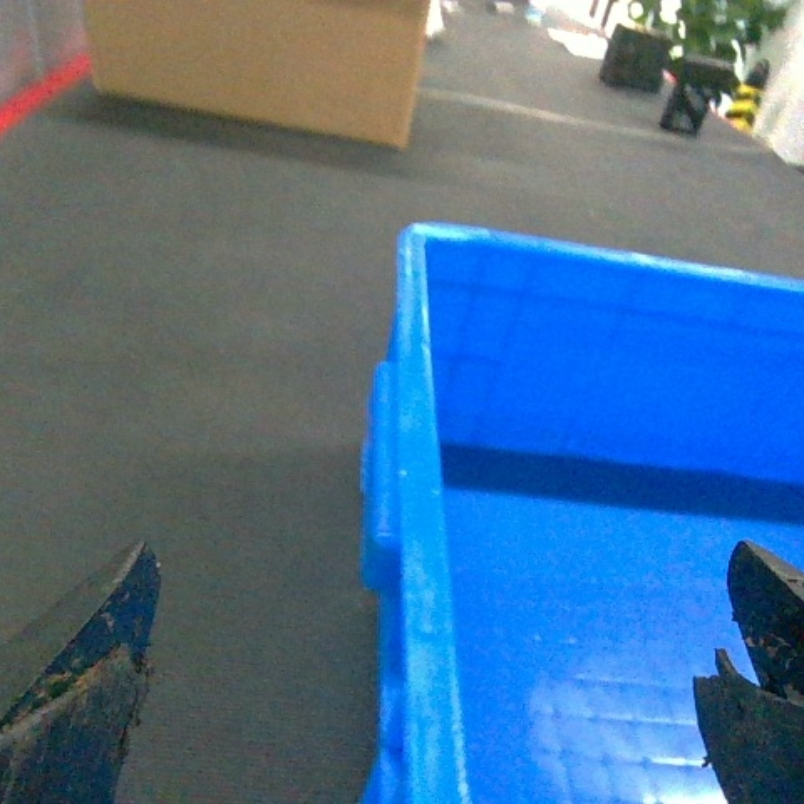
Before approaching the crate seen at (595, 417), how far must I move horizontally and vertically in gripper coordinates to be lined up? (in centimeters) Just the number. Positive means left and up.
-14.3, -18.0
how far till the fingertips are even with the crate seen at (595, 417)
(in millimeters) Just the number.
346
